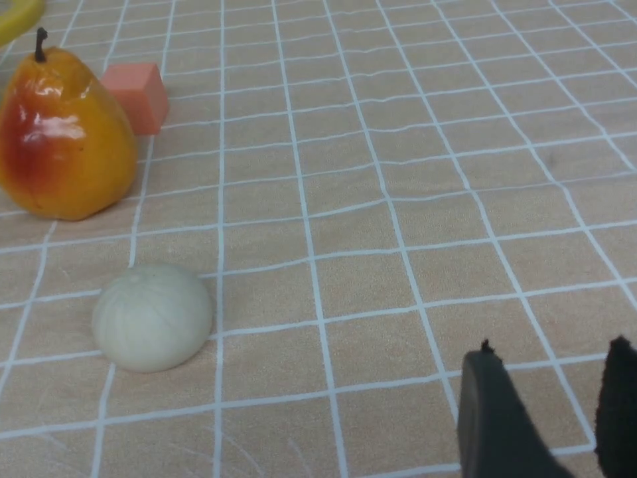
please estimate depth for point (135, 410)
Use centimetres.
25.3

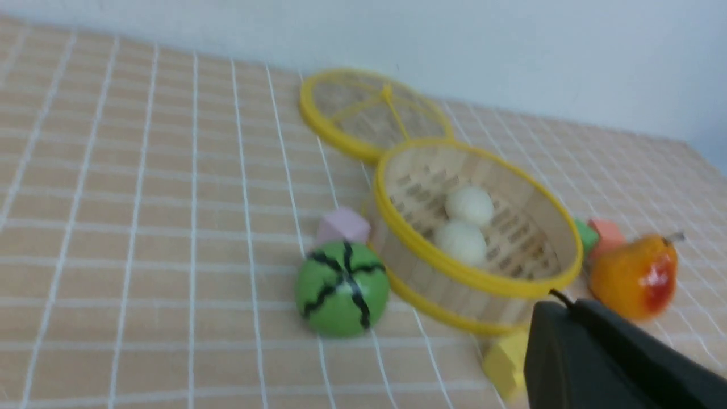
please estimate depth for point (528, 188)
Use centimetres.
58.2

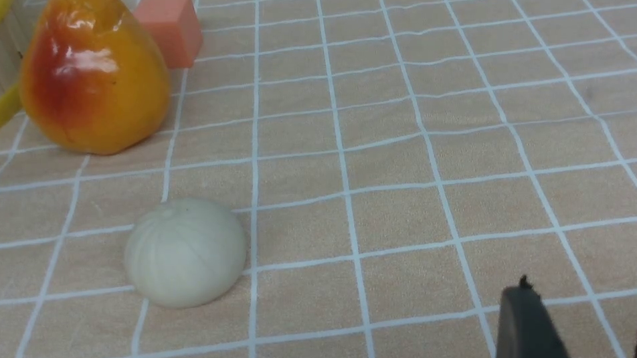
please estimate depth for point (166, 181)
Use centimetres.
33.8

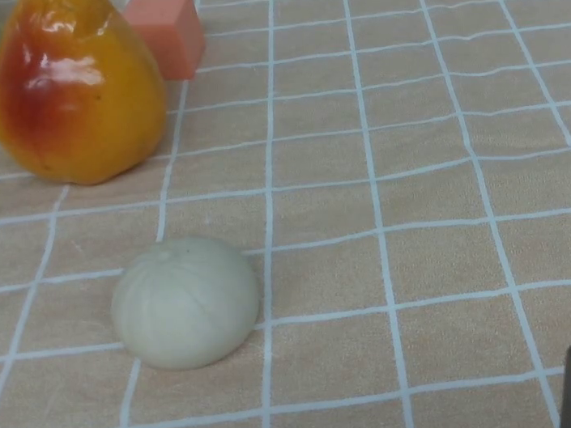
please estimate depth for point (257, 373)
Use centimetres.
26.8

